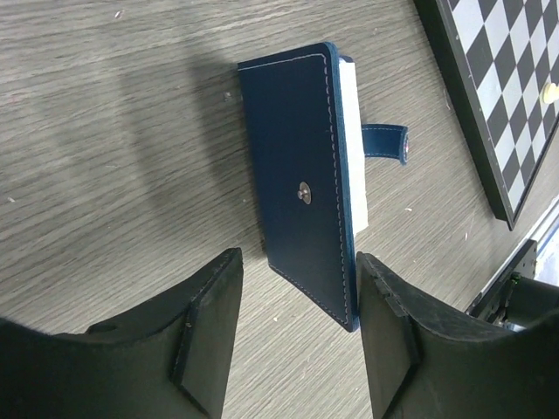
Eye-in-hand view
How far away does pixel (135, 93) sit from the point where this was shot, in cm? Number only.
15.5

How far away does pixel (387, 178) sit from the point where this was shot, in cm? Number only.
27.3

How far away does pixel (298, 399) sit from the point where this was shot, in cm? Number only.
25.6

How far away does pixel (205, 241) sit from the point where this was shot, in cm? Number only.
18.8

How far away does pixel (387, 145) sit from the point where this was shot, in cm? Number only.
22.0

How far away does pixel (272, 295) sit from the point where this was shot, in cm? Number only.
22.3

